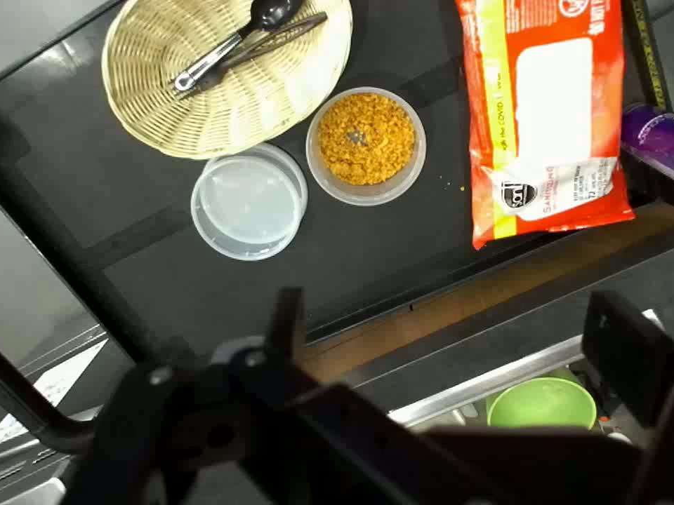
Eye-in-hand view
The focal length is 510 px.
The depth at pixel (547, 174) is 49 centimetres.
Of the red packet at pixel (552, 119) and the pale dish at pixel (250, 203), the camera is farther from the pale dish.
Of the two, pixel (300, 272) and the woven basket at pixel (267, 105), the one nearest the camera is the woven basket at pixel (267, 105).
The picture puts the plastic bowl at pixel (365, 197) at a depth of 53 centimetres.
